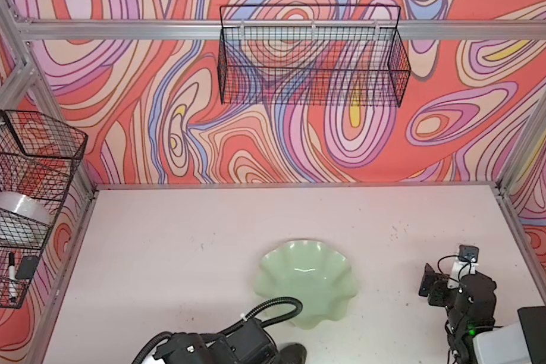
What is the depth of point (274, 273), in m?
1.019
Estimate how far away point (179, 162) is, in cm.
121.3
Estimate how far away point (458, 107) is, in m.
1.102
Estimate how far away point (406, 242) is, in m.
1.132
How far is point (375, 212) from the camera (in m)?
1.192
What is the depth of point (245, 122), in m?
1.121
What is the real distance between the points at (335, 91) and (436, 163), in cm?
38.6
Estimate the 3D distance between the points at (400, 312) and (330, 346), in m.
0.188
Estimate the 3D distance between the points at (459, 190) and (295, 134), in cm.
51.8
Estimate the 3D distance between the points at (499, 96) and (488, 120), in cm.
7.3
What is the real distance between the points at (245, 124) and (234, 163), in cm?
14.2
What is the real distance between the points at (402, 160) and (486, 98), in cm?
25.8
